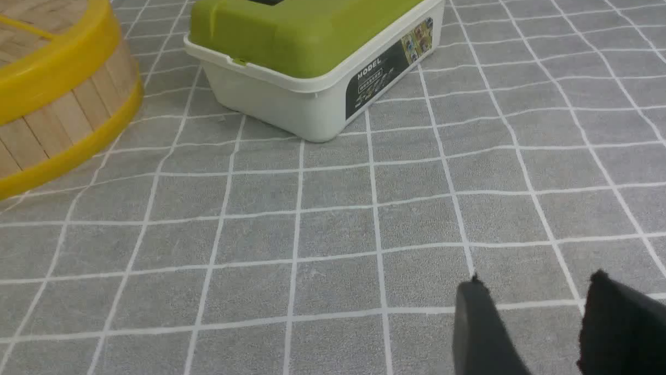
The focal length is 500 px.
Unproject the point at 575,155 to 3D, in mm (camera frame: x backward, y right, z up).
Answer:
(-312, 153, 20)

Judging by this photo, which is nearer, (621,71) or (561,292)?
(561,292)

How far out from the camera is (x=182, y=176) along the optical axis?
35.1 cm

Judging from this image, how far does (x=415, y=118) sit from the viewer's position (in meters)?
0.363

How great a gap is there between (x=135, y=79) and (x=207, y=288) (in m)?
0.237

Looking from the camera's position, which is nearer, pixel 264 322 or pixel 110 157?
pixel 264 322

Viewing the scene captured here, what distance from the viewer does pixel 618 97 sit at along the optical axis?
35.7cm

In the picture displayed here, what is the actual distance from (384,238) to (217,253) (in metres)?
0.098

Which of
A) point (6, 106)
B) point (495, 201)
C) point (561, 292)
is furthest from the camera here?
point (6, 106)

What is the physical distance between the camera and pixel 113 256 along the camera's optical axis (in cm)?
30.5

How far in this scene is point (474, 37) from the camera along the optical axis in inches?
17.82

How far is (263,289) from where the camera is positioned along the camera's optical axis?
0.877ft

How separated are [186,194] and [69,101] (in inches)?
4.48

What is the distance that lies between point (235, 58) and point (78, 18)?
0.127 metres

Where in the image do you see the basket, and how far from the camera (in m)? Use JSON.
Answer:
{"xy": [64, 124], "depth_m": 0.365}

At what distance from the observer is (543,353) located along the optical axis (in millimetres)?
217

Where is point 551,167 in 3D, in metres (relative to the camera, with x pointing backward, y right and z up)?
(-0.306, 0.135, 0.012)

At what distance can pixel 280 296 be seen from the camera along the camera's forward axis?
26.2cm
